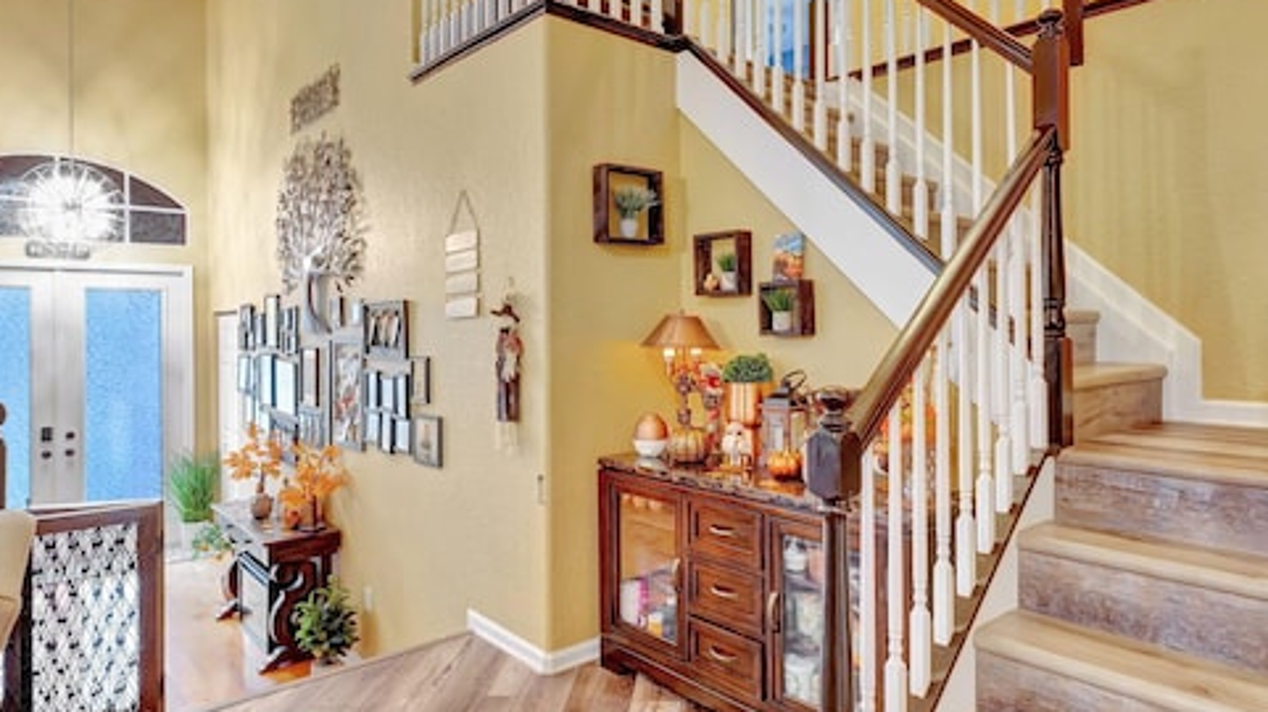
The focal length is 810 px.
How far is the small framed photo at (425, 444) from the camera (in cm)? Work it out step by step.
Edge pixels: (427, 413), (427, 467)
Actual size ≈ 26.4 cm
Apparent size = 467 - 413 = 54 px
Depth = focal length * actual size / apparent size = 810 * 26.4 / 54 = 396.0 cm
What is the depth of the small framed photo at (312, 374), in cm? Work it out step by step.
Edge pixels: (311, 347), (311, 408)
Actual size ≈ 39.3 cm
Apparent size = 408 - 347 = 61 px
Depth = focal length * actual size / apparent size = 810 * 39.3 / 61 = 521.9 cm
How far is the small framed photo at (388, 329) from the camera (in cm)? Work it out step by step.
Edge pixels: (385, 300), (385, 358)
Actual size ≈ 31.4 cm
Apparent size = 358 - 300 = 58 px
Depth = focal length * actual size / apparent size = 810 * 31.4 / 58 = 438.5 cm
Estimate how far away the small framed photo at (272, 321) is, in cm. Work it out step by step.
Edge pixels: (271, 294), (271, 348)
Actual size ≈ 39.0 cm
Apparent size = 348 - 294 = 54 px
Depth = focal length * actual size / apparent size = 810 * 39.0 / 54 = 585.0 cm
